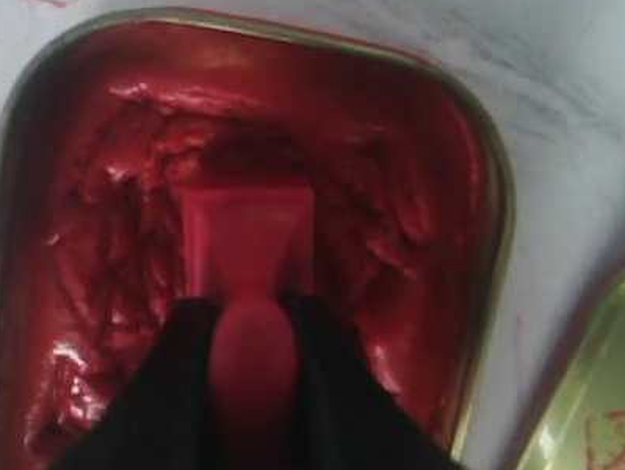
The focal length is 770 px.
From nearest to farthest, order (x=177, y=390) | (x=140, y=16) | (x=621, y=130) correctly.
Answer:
(x=177, y=390)
(x=140, y=16)
(x=621, y=130)

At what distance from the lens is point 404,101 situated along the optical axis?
131 mm

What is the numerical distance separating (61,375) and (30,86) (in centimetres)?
5.1

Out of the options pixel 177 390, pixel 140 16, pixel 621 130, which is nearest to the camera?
pixel 177 390

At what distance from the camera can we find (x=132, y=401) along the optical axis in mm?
88

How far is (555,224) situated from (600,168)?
0.043 feet

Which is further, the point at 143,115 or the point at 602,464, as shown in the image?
the point at 602,464

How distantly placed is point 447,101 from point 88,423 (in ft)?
0.279

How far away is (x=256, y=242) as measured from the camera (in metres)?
0.108

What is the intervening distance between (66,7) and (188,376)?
77 mm

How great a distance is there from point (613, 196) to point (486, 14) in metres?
0.041

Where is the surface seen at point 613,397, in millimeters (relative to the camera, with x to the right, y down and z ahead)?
(56, 30, 157)

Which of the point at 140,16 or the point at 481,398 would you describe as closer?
the point at 140,16

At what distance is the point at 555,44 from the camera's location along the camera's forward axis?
14.1cm

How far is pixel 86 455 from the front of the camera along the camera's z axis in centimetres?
7.7

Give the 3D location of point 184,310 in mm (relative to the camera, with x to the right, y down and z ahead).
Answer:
(-18, 11, 110)

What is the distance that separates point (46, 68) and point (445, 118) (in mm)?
68

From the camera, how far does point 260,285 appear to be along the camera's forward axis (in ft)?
0.355

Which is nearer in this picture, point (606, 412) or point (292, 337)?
point (292, 337)

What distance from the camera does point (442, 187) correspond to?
133mm

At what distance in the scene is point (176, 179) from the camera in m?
0.134

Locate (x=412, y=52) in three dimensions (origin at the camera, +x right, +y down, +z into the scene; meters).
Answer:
(0.018, -0.033, 0.139)

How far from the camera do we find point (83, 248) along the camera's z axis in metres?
0.132
